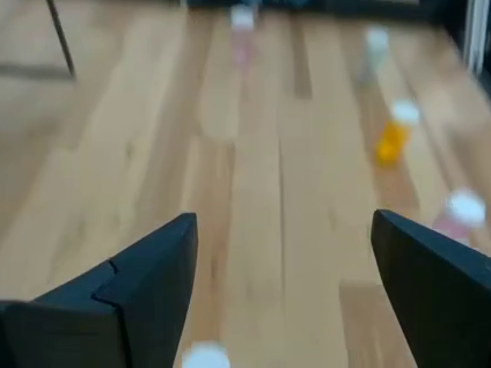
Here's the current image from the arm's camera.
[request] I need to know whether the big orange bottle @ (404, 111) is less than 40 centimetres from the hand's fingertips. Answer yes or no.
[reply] Yes
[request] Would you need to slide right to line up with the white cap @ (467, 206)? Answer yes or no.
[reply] Yes
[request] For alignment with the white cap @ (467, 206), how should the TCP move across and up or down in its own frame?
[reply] Right 6.0 inches / down 2.8 inches
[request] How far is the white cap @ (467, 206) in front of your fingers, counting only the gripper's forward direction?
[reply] 6.2 inches
